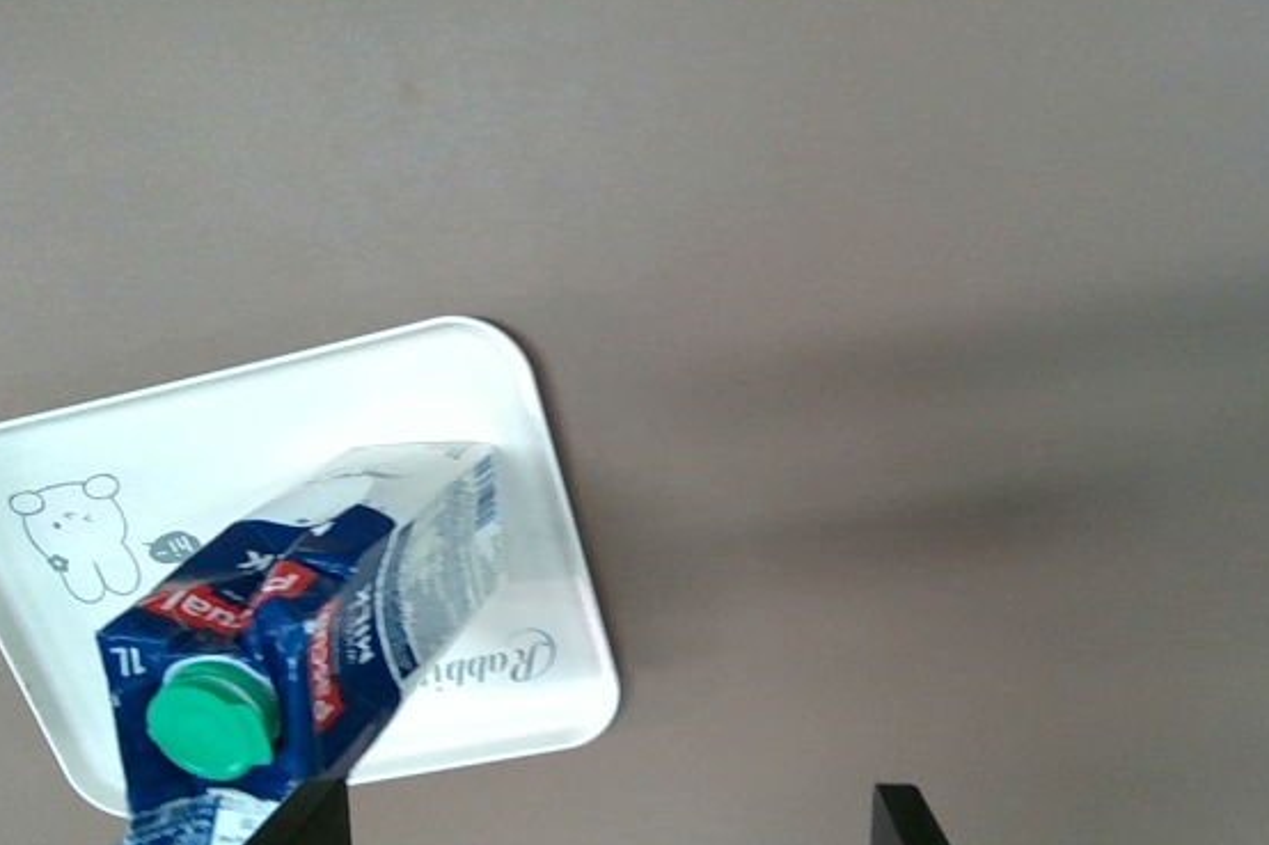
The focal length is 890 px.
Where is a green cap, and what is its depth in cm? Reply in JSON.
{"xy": [211, 720], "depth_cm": 23.2}
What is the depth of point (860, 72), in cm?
35.7
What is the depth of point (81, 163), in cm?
38.8
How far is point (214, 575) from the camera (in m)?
0.28
